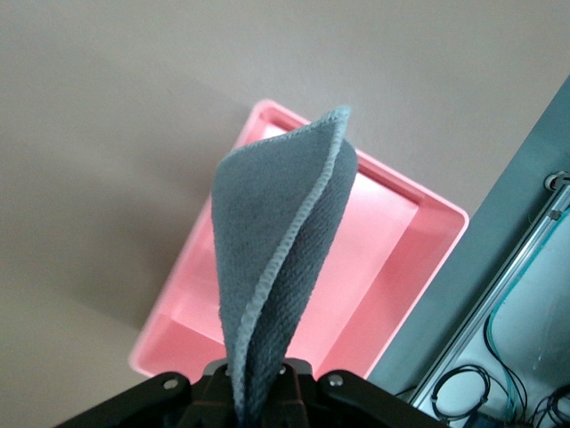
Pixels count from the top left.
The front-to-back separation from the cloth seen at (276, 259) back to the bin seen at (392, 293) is 29 centimeters.
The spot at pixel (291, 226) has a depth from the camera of 12 centimeters.
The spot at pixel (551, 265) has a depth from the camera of 95 centimeters.
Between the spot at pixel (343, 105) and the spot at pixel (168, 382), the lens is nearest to the spot at pixel (168, 382).
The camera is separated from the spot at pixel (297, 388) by 11 centimeters.
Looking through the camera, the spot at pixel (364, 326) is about 43 centimeters away.
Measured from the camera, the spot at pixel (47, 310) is 47 centimeters away.
